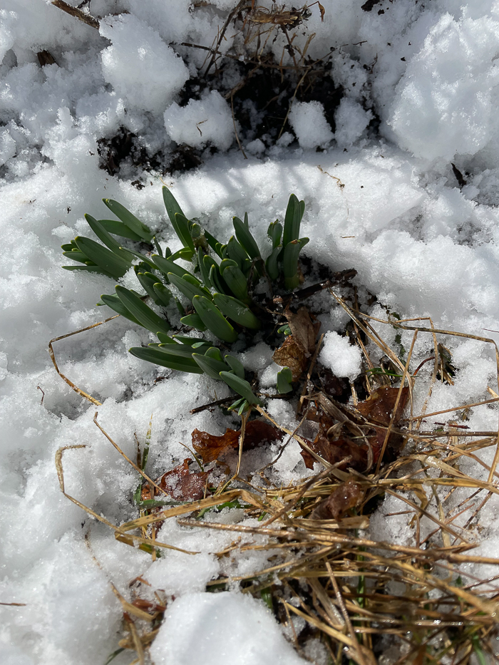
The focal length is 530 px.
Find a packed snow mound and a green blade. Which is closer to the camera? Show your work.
Packed snow mound: pixel (140, 64), depth ≈ 47.9 cm
Green blade: pixel (165, 359), depth ≈ 42.2 cm
Depths: 42.2 < 47.9
Closer: green blade
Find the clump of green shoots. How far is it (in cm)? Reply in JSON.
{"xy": [199, 285], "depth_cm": 42.5}
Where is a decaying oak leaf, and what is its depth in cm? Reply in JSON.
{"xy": [232, 440], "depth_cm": 41.2}
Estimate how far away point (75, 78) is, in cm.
52.0
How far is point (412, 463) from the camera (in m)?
0.378
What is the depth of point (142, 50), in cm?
47.7
